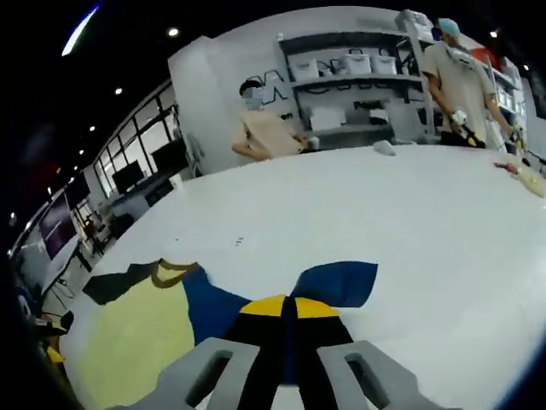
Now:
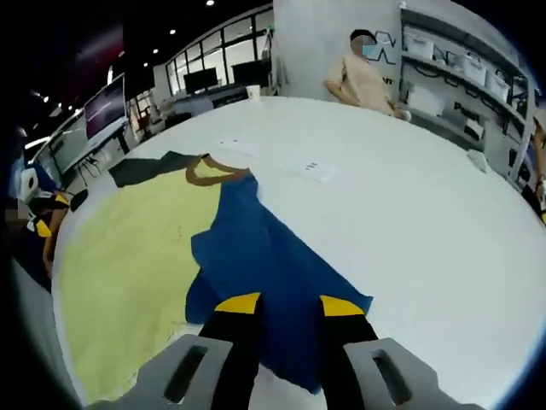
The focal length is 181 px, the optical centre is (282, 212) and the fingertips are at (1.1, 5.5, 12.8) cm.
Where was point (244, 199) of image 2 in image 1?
[202, 290]
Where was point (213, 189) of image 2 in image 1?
[178, 287]
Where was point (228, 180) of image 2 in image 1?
[185, 277]
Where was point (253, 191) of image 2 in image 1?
[206, 280]
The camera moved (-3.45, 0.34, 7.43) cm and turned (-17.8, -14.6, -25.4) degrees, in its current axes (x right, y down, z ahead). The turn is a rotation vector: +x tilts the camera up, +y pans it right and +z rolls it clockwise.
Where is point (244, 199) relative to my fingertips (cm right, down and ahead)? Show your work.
Same point in image 1: (202, 290)
Lens distortion: too large to triangulate
Depth by eye ≈ 25.1 cm
Right of the camera = (x - centre x) · depth / focal length = (244 - 282) · 25.1 / 181 = -5.3 cm
Down from the camera = (y - centre y) · depth / focal length = (199 - 212) · 25.1 / 181 = -1.8 cm
Offset = (right, down, depth) - fingertips = (-5.3, -1.8, 25.1) - (1.1, 5.5, 12.8) = (-6.4, -7.3, 12.3) cm
Would closing now pinch that exact spot? no
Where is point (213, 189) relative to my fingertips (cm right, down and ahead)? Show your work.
Same point in image 1: (178, 287)
Lens distortion: too large to triangulate
Depth by eye ≈ 28.1 cm
Right of the camera ≈ -11.3 cm
Down from the camera ≈ -3.9 cm
Offset = (right, down, depth) - fingertips = (-11.3, -3.9, 28.1) - (1.1, 5.5, 12.8) = (-12.4, -9.4, 15.3) cm
Would closing now pinch that exact spot? no
